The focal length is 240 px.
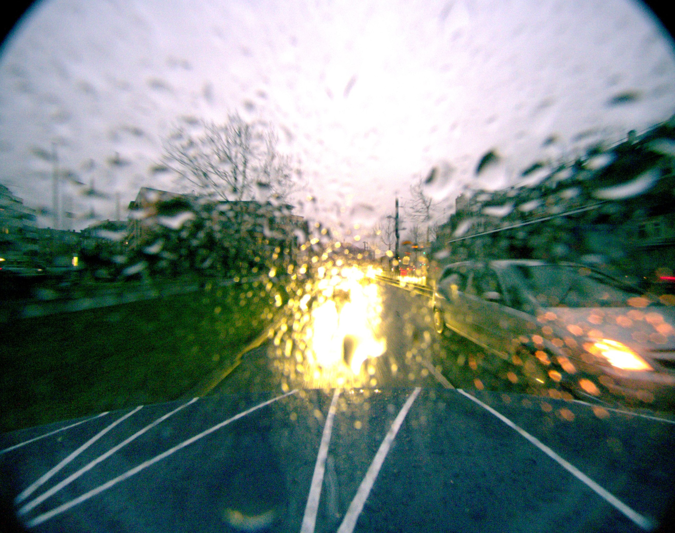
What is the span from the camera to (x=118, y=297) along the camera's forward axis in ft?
35.5

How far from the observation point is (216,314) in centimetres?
750

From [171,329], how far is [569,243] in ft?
31.3

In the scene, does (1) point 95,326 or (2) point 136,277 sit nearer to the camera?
(1) point 95,326

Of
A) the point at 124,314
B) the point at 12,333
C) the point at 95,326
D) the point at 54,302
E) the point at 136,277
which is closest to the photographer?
the point at 12,333

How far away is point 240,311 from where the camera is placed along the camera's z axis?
8.13 meters

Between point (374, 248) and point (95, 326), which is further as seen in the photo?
point (374, 248)

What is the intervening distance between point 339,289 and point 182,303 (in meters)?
7.10

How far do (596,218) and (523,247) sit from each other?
1.76 meters

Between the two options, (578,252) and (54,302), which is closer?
(578,252)

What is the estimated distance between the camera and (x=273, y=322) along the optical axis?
22.4 ft

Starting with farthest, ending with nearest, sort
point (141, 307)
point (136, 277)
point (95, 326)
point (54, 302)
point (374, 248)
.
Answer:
point (374, 248), point (136, 277), point (54, 302), point (141, 307), point (95, 326)

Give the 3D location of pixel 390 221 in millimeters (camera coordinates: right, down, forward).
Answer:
(5692, -5271, 26222)

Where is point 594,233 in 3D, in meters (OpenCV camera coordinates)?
(5.69, -0.80, 5.26)

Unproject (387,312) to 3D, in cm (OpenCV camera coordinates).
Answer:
(177, 157, 861)

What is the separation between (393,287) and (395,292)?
3.52 metres

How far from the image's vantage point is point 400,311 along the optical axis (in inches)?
342

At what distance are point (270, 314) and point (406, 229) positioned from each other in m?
17.4

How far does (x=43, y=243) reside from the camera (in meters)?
14.4

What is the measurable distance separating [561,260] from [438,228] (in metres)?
36.0

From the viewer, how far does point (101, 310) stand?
790cm

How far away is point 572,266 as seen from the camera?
5330 millimetres

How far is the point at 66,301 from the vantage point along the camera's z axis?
8.93m
